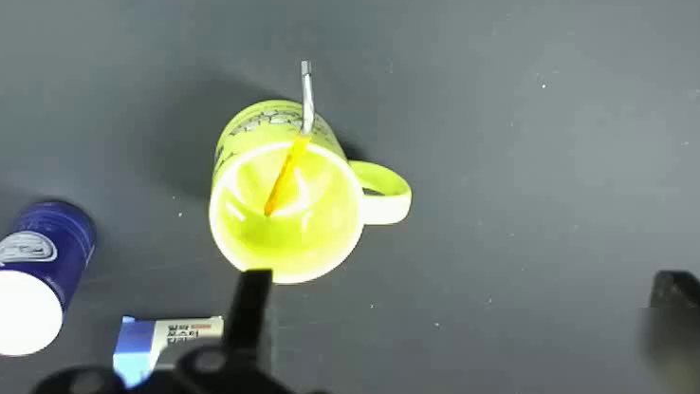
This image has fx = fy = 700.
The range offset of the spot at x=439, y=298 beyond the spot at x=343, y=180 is 124 mm.
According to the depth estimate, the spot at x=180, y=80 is 444 mm from the camera.
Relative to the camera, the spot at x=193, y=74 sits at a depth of 445 mm.
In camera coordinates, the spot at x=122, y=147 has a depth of 455 mm.
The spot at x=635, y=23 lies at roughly 479 mm from the camera.
